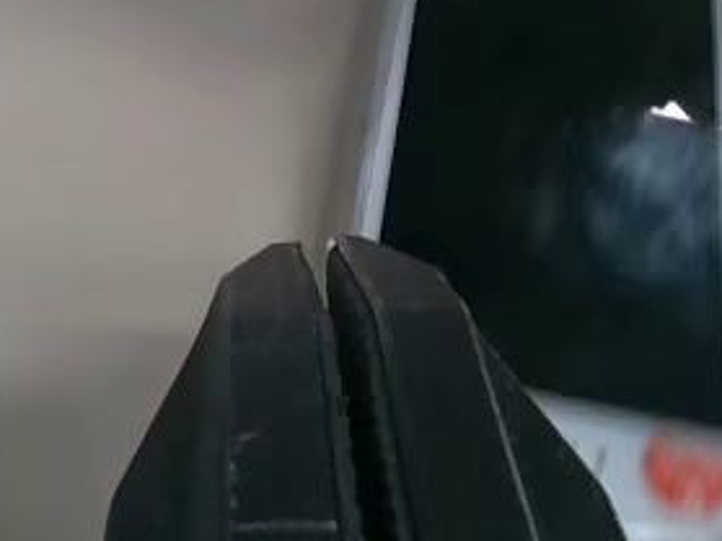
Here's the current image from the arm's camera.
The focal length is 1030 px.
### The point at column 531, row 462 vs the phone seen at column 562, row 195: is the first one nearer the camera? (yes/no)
yes

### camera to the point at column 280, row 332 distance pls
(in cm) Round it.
Close to 7 cm.

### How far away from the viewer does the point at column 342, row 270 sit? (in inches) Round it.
Around 3 in.

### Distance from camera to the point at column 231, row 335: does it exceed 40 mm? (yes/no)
yes

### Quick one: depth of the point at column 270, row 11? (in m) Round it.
Roughly 0.19 m from the viewpoint.

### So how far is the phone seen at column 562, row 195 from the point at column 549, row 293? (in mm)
~18 mm

